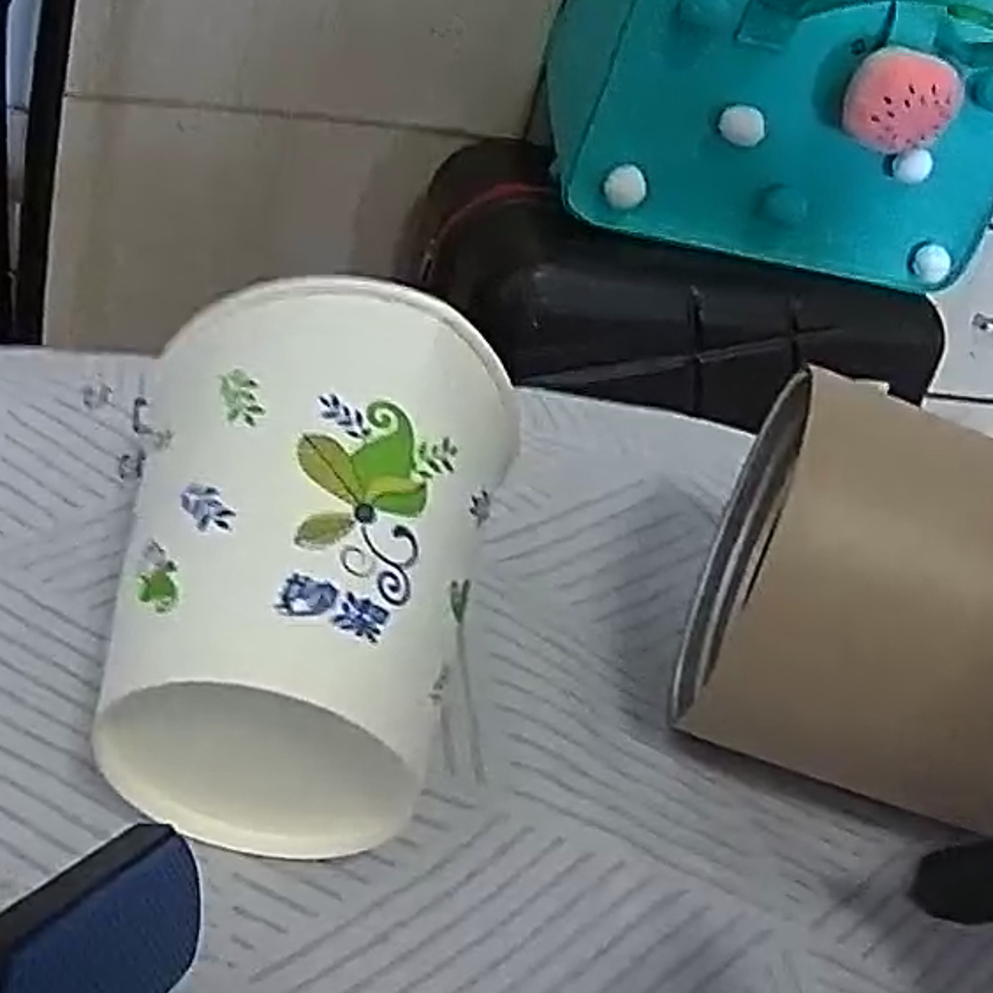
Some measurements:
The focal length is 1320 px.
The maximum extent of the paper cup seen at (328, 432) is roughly 3.9 inches.
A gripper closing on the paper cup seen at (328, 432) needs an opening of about 2.1 inches.
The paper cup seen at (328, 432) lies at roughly 8.0 inches from the camera.
